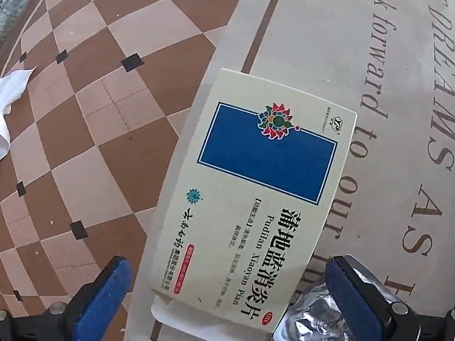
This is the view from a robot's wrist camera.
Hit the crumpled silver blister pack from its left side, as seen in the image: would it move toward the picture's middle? no
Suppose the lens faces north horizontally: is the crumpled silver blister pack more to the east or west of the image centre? east
